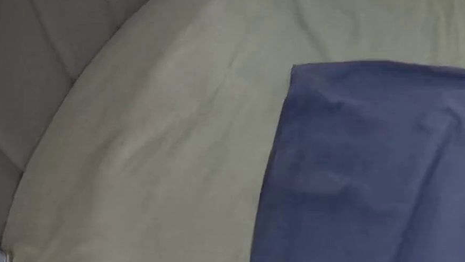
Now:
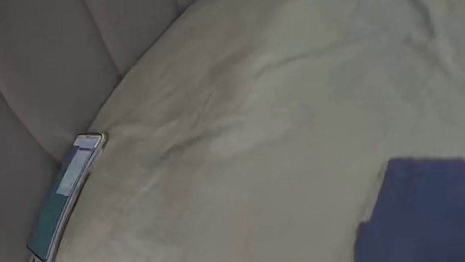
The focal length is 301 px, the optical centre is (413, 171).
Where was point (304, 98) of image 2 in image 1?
[154, 213]
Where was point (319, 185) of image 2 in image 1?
out of view
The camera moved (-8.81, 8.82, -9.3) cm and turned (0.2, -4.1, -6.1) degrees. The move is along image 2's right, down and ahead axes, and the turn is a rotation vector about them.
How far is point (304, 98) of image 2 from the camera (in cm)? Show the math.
In image 1: (154, 213)
Lens distortion: too large to triangulate
Estimated depth: about 29.4 cm
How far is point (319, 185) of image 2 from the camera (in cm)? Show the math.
In image 1: out of view, so can't triangulate
Estimated depth: about 24.6 cm
